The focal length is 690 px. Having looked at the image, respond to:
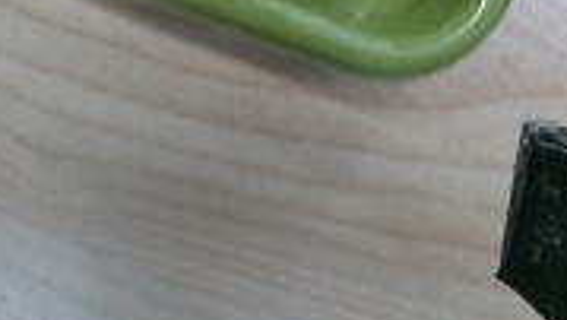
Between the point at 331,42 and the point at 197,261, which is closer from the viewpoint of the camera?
the point at 331,42

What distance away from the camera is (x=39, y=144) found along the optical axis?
16.0 centimetres

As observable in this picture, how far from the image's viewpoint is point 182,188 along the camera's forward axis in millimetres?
165

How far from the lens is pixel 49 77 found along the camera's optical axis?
0.156 metres

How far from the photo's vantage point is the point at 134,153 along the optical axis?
0.162 meters

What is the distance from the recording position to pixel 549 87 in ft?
0.548

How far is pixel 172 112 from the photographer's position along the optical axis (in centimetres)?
16.1

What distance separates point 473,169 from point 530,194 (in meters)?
0.073

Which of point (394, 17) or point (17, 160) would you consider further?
point (17, 160)

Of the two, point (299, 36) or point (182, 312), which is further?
point (182, 312)

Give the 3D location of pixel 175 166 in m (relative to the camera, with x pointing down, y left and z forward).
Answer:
(0.001, 0.026, 0.164)

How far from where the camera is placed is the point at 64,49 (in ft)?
0.507

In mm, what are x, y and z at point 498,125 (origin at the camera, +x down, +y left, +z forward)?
(-8, -49, 168)

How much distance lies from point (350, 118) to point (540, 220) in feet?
0.238

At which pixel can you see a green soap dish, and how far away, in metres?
(410, 11), 0.137 metres

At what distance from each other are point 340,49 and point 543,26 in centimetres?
6.2

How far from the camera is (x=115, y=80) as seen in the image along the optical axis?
0.158 meters
